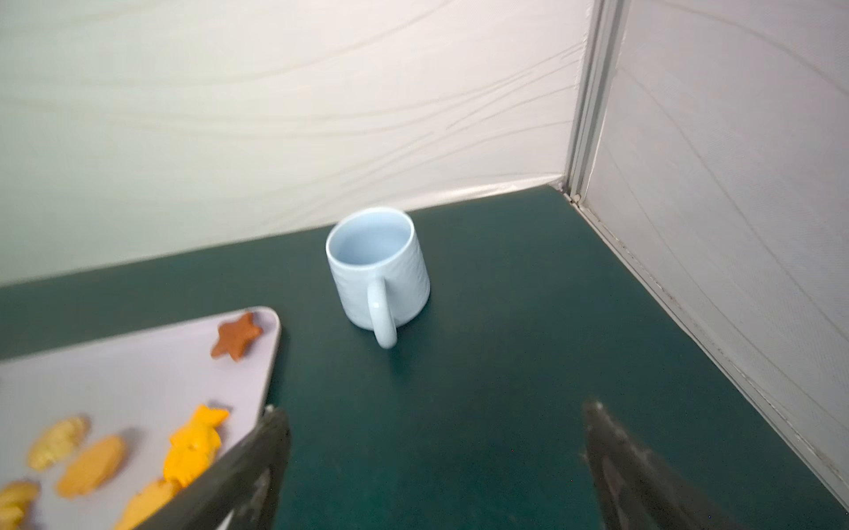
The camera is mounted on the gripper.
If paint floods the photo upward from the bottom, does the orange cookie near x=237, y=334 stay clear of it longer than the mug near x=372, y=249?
no
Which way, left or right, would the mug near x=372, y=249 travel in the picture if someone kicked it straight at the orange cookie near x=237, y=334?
left
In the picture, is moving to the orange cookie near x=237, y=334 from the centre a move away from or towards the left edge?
towards
